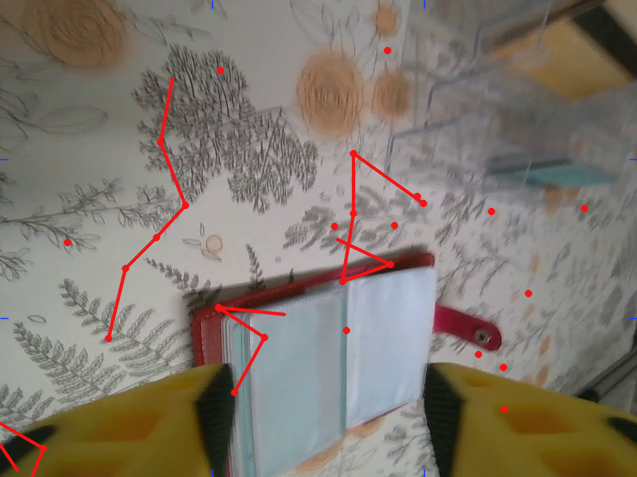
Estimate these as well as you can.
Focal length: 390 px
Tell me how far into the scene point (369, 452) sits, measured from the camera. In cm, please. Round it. 26 centimetres from the camera.
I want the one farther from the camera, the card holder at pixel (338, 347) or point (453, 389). Farther: the card holder at pixel (338, 347)
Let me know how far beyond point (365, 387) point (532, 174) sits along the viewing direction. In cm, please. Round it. Around 4 centimetres, I think.
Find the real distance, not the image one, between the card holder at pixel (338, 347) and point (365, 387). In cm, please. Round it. Roughly 4 centimetres.
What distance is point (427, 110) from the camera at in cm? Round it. About 23 centimetres from the camera.
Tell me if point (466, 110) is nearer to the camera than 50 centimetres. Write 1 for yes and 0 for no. 1
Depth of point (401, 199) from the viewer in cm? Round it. That's 23 centimetres.
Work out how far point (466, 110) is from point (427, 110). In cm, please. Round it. Roughly 4 centimetres.
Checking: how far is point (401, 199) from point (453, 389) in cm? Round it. It comes to 17 centimetres.
